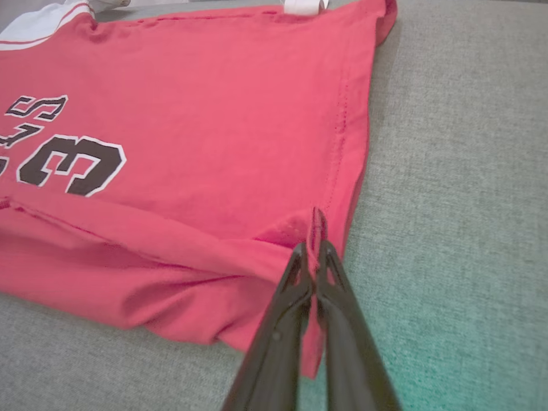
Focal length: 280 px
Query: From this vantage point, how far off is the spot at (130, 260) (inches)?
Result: 5.7
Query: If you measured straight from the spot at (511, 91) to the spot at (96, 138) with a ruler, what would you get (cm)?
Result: 25.0
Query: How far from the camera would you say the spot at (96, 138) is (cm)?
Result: 19.9
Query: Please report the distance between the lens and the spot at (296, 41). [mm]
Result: 196
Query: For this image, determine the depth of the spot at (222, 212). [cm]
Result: 14.6
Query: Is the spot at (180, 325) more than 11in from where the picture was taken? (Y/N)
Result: N.
